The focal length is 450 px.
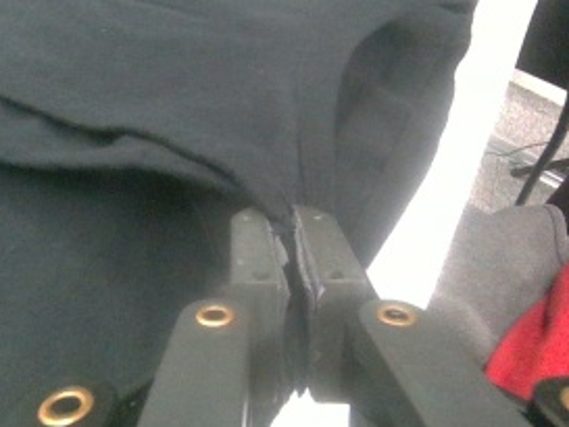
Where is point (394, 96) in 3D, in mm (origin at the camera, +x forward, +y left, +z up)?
(232, -54, 58)

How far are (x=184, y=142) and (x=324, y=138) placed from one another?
0.197 feet

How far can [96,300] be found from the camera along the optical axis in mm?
136

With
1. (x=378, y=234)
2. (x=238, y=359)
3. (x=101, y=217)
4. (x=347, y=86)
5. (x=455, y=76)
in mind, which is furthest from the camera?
(x=455, y=76)

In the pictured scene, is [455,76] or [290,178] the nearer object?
[290,178]

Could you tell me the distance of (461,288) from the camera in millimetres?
273

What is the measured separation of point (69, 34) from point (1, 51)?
3.1cm

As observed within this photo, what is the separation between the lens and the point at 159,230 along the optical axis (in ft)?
0.523

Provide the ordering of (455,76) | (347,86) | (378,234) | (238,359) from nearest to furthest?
(238,359) → (378,234) → (347,86) → (455,76)

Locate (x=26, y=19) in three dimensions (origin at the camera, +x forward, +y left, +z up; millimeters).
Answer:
(197, 119, 90)

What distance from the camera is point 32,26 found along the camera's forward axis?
19.6 centimetres

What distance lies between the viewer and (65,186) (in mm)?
158

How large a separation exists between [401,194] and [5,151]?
0.159 metres

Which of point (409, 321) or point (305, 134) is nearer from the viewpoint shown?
point (409, 321)

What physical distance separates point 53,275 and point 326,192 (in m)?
0.104

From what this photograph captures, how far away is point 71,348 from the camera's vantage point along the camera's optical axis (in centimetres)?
12.1

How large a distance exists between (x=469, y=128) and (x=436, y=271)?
0.092 metres

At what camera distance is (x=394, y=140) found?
217 mm

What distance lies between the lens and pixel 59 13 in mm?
205

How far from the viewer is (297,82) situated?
21.2cm

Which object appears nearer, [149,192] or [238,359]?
[238,359]

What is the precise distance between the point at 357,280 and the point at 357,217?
10.7 cm

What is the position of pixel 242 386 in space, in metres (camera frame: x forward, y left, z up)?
(0.057, 0.005, -0.022)
